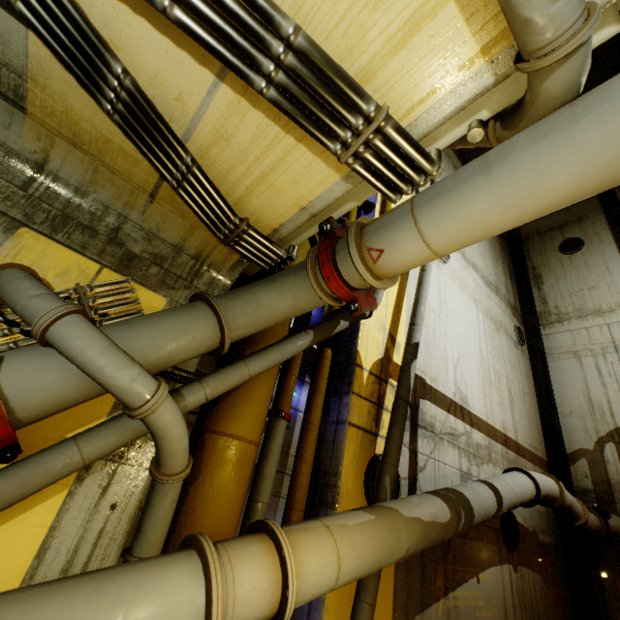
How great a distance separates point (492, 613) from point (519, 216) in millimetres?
7554

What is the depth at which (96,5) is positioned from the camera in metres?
1.83

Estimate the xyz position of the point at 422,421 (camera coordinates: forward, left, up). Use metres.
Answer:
(5.90, -2.15, -2.13)

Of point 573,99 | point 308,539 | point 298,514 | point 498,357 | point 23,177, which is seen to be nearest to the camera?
point 573,99

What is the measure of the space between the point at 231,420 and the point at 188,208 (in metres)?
2.20

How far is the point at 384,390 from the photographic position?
17.6 feet

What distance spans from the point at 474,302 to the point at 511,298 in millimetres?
4358

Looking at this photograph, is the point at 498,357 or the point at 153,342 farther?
the point at 498,357

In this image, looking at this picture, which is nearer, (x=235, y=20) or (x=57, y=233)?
(x=235, y=20)

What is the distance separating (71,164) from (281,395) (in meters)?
3.28

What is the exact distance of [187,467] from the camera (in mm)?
2557

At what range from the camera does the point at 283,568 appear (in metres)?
2.10

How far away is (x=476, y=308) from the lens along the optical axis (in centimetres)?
949

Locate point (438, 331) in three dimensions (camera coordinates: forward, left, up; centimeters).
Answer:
(737, -305, -52)

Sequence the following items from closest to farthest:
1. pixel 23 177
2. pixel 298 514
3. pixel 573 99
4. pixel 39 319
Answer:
pixel 573 99 → pixel 39 319 → pixel 23 177 → pixel 298 514

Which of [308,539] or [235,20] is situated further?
[308,539]

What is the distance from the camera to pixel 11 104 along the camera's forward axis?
2.49 m

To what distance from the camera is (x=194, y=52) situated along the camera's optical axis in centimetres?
194

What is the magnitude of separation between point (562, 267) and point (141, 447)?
15742mm

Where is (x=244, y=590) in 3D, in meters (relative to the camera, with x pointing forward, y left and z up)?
(1.92, 0.40, -1.74)

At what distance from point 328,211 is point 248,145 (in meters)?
0.90

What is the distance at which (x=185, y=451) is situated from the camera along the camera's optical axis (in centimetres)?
249

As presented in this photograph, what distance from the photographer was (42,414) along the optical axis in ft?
6.49
